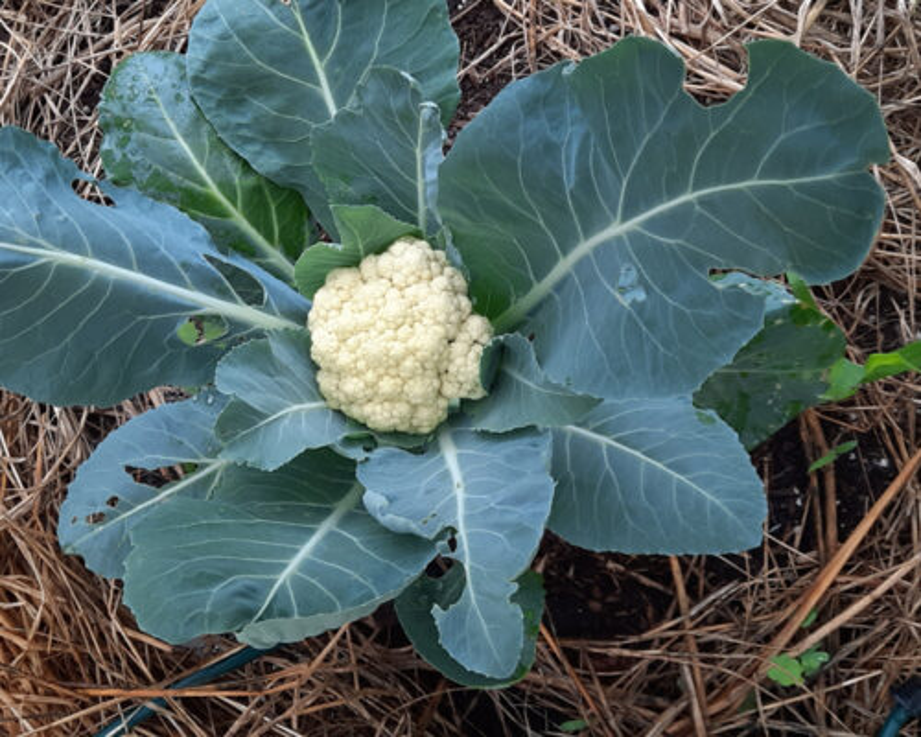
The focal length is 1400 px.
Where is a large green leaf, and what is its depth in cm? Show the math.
Pixel: (656, 209)
Edges: (465, 260), (885, 142)
Apparent span = sqrt((885 - 465)**2 + (260 - 142)**2) = 436 px
True span ~ 29.0 cm
Depth = focal length * true span / apparent span = 1400 * 29.0 / 436 = 93.1 cm
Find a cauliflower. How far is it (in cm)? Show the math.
Pixel: (396, 339)
Edges: (396, 430), (398, 240)
Apparent span = sqrt((398 - 396)**2 + (430 - 240)**2) = 190 px
True span ~ 14.2 cm
Depth = focal length * true span / apparent span = 1400 * 14.2 / 190 = 104.6 cm
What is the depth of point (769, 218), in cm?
89.4
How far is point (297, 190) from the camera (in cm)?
115.0
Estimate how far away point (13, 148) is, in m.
1.048
